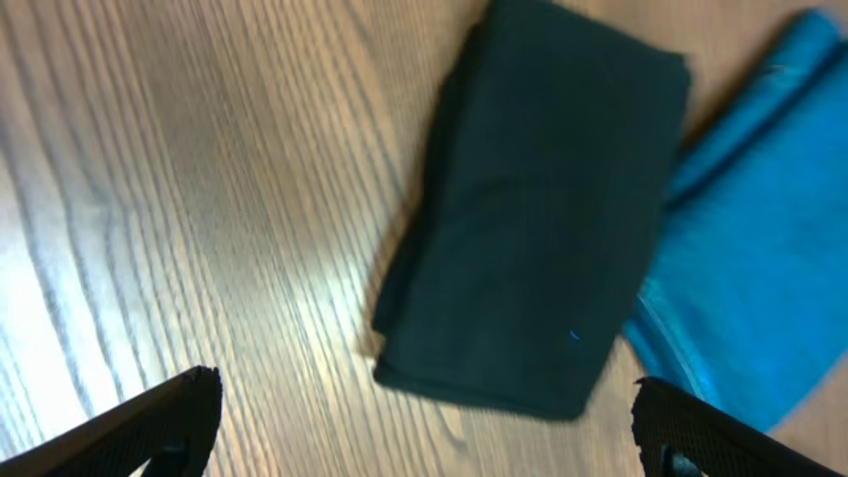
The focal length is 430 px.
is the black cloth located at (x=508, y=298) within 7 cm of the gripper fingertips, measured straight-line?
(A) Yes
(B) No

B

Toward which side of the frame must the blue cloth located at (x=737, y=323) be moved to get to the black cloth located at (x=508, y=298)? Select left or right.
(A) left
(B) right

A

